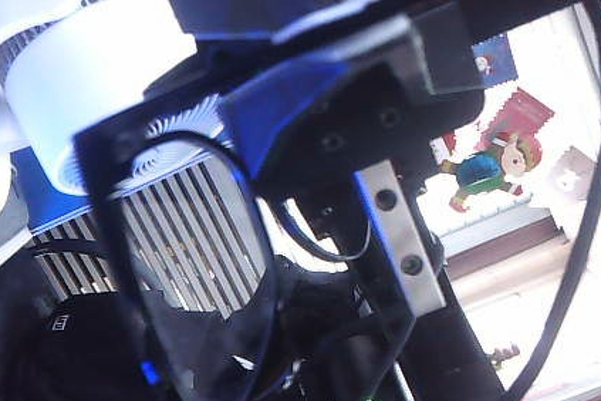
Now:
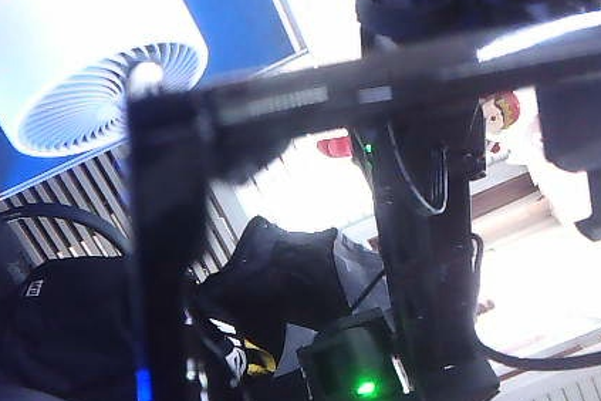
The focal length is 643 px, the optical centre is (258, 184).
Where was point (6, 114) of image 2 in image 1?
[45, 154]
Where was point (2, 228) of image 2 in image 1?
[30, 262]
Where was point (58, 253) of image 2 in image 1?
[82, 289]
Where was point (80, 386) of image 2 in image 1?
out of view
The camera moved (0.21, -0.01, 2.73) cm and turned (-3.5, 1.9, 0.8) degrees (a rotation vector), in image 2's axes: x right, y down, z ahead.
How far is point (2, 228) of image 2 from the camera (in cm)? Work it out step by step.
Match in image 1: (30, 262)
Lens distortion: small
Without the rotation = (30, 262) rotated by (3.5, -1.9, -0.8) degrees = (8, 226)
Shift in x = 8 - 2 = 6 px, too small to triangulate
Depth by eye: about 137.0 cm
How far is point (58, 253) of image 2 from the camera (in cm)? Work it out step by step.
Match in image 1: (82, 289)
Lens distortion: small
Without the rotation = (82, 289) rotated by (3.5, -1.9, -0.8) degrees = (62, 252)
Shift in x = 62 - 58 = 4 px, too small to triangulate
Depth by eye: about 148.3 cm
